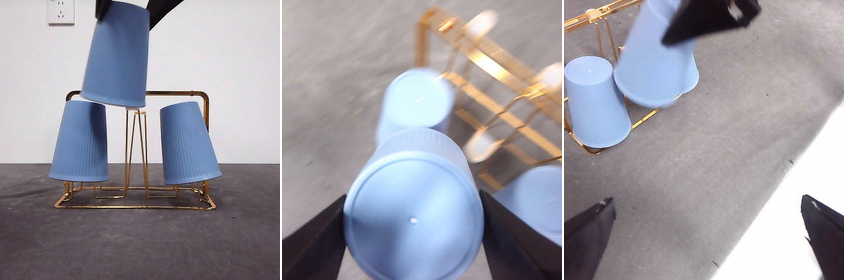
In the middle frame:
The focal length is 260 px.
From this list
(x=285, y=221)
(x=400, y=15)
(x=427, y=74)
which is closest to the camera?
(x=427, y=74)

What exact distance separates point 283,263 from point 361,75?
360mm

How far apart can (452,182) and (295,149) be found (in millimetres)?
325

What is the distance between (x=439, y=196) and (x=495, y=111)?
30.3 centimetres

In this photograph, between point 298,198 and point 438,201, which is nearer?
point 438,201

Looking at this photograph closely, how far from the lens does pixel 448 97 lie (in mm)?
230

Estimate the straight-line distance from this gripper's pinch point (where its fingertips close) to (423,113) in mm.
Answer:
115

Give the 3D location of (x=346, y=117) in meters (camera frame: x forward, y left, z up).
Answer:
(0.380, 0.110, 0.033)

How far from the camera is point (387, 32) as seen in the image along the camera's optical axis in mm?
419

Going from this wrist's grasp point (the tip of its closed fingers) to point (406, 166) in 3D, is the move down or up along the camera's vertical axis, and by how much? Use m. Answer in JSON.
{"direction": "up", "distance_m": 0.019}

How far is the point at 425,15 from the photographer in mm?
226

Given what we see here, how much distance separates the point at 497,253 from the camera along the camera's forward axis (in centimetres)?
8.6

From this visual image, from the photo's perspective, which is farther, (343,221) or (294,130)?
(294,130)

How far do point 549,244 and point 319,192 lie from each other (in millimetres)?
325

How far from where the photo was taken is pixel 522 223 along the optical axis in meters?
0.09

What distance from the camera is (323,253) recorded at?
3.26 inches

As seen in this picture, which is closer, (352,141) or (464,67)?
(352,141)

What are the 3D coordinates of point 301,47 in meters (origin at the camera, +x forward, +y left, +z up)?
(0.413, 0.191, 0.147)

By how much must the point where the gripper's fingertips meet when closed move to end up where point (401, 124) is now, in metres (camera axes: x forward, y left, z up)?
(0.101, 0.014, 0.042)

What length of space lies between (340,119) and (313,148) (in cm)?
5.5

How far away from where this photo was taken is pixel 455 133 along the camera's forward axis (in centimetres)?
37.5

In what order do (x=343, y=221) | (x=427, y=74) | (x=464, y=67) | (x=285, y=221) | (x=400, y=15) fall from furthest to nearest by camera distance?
(x=400, y=15) → (x=464, y=67) → (x=285, y=221) → (x=427, y=74) → (x=343, y=221)

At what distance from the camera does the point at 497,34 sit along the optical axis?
41.8cm

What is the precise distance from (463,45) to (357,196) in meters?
0.16

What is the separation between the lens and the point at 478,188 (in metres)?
0.35

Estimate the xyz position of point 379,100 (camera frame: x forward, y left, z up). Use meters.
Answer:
(0.388, 0.064, 0.059)

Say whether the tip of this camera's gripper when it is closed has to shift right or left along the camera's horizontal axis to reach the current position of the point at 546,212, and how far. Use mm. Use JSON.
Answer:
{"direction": "right", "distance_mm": 97}
